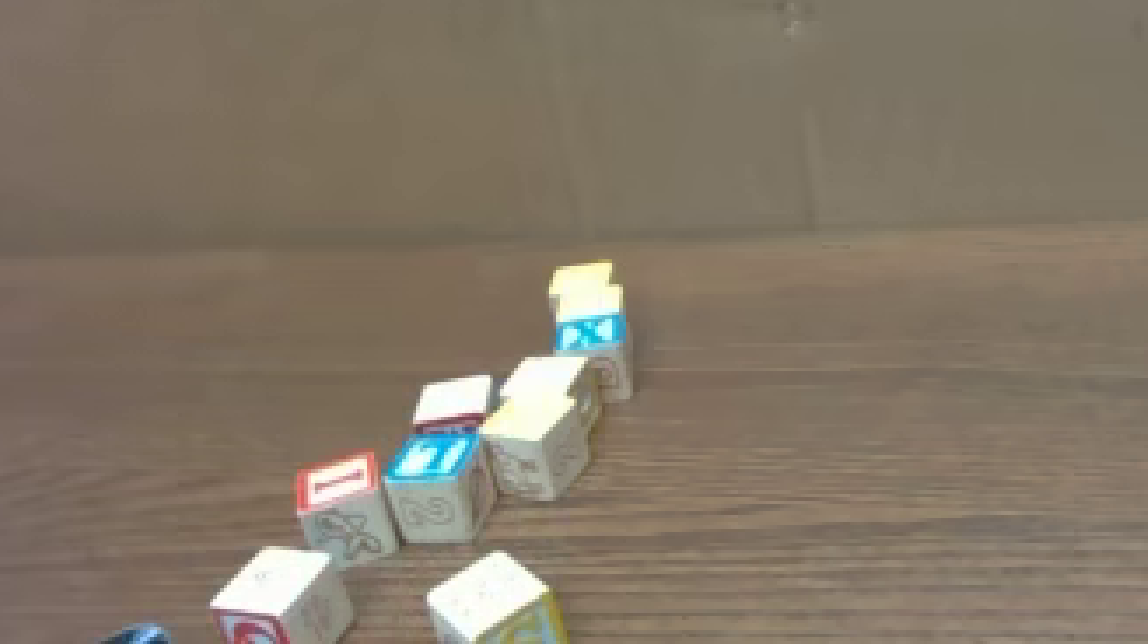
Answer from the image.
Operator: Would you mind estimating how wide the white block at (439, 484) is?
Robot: I'd say 3.9 centimeters.
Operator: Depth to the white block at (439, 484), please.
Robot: That's 42.2 centimeters.
